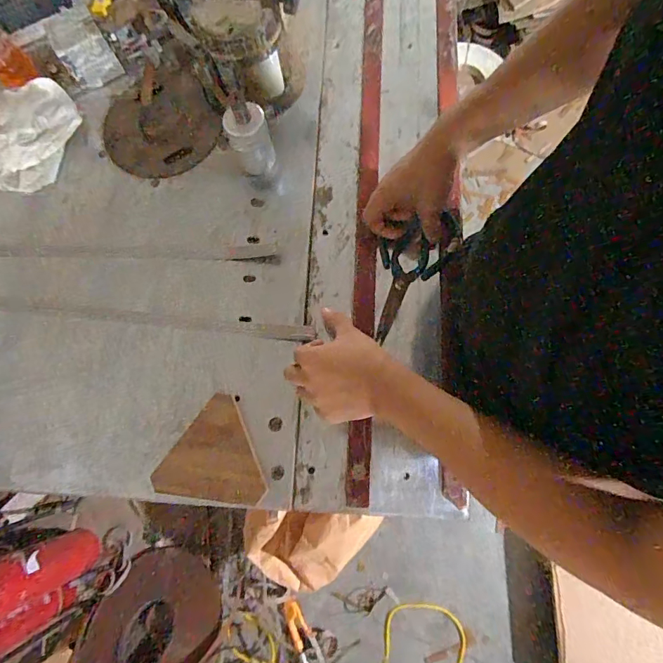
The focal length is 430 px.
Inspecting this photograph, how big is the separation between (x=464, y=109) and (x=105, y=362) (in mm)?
569

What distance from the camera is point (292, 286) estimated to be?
24.19 inches

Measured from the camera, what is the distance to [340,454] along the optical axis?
22.40 inches

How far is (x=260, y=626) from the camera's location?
3.992 ft

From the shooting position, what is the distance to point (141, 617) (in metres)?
1.192

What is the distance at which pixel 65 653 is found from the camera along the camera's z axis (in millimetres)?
1207

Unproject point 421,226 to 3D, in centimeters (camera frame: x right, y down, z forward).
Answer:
(12.3, -14.5, 59.2)

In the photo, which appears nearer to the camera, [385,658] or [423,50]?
[423,50]

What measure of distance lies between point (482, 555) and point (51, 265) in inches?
54.68

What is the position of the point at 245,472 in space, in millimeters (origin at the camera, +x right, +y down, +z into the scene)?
(-109, 177, 551)

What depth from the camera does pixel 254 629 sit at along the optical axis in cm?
121.2

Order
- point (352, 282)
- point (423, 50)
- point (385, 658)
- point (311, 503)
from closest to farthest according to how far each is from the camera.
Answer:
point (311, 503) < point (352, 282) < point (423, 50) < point (385, 658)

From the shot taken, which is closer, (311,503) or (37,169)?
(311,503)

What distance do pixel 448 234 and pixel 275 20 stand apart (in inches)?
14.76

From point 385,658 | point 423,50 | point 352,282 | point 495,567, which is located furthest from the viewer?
point 495,567

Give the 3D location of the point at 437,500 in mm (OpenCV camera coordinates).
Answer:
(130, 206, 537)

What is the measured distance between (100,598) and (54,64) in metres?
1.334

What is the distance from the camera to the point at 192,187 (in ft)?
2.149

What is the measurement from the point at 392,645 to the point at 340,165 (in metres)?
1.270

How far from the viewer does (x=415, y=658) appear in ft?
4.003

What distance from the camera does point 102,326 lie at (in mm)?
611

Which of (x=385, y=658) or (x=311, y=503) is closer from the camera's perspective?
(x=311, y=503)

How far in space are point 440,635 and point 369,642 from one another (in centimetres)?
20.7
